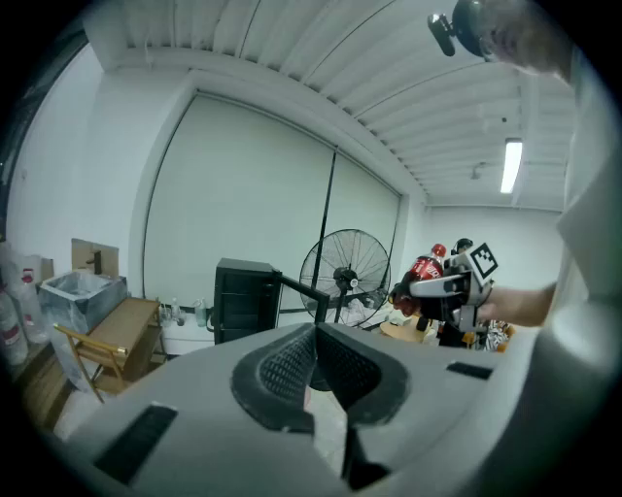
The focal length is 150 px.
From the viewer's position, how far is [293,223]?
5.084 feet

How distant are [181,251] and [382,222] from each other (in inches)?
110.02

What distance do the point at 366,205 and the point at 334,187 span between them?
67.1cm

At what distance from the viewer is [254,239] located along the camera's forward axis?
136.2 cm

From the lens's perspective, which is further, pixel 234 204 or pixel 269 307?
pixel 234 204

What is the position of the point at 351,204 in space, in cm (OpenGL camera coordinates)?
(54.8, 61.5, -196.0)

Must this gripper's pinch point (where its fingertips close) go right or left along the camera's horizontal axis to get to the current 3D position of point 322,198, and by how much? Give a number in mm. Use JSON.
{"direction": "right", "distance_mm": 114}

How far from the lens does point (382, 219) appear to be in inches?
94.62

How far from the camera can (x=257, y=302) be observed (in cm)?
114.2

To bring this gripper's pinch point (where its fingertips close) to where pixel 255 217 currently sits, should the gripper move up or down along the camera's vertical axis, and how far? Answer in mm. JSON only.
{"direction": "up", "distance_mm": 347}

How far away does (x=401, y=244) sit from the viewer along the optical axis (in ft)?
8.491

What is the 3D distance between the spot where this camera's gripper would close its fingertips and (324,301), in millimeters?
550

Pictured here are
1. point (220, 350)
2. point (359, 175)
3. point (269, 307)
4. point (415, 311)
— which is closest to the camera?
point (220, 350)

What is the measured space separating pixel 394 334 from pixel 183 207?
2.479m

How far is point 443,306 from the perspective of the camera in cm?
22.9

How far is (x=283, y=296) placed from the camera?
867mm

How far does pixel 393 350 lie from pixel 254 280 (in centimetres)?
98.5

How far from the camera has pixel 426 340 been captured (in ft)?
5.036

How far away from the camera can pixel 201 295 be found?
115.6 cm

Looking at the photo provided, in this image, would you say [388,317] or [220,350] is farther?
[388,317]

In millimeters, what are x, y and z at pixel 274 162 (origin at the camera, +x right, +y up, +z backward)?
(-389, 894, -1374)

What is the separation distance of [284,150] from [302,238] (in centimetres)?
99.3

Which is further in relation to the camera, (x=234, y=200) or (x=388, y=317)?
(x=388, y=317)

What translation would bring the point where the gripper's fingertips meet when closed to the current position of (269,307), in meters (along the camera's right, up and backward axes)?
(-0.290, -0.342, -0.811)

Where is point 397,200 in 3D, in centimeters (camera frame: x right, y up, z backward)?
(174.6, 97.6, -265.7)

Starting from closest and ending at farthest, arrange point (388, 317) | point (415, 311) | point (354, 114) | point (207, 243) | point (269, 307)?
1. point (415, 311)
2. point (269, 307)
3. point (207, 243)
4. point (354, 114)
5. point (388, 317)

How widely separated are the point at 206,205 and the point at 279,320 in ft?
3.762
